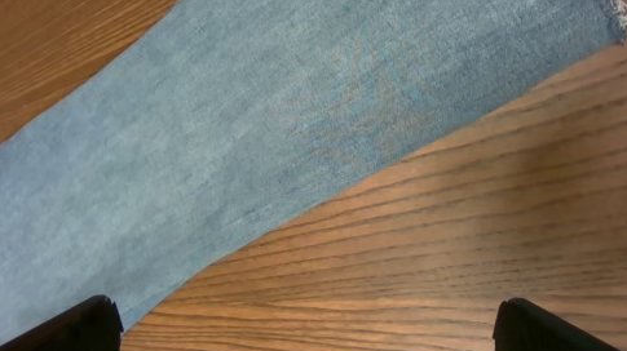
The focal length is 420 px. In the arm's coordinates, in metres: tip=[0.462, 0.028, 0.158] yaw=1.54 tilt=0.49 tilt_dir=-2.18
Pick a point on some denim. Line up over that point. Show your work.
Denim: pixel (343, 44)
Spot straight below the gripper: (424, 183)
Offset right in the image ≈ -0.051 m
Offset up in the image ≈ 0.080 m
Image right, in the arm's axes = (cos(yaw), sin(yaw)) = (cos(1.54), sin(1.54)) = (0.031, 1.000)
Image up, in the arm's axes = (-sin(yaw), cos(yaw)) = (-1.000, 0.031)
Move = offset right × image right + offset up × image up = -0.051 × (0.031, 1.000) + 0.080 × (-1.000, 0.031) = (-0.082, -0.049) m
Goal = tip + move = (0.462, 0.028) + (-0.082, -0.049) = (0.380, -0.021) m
Length of the move = √((-0.082)² + (-0.049)²) = 0.096 m
Lined up before moving (within 0.02 m)? 0.096 ≥ 0.02, so no
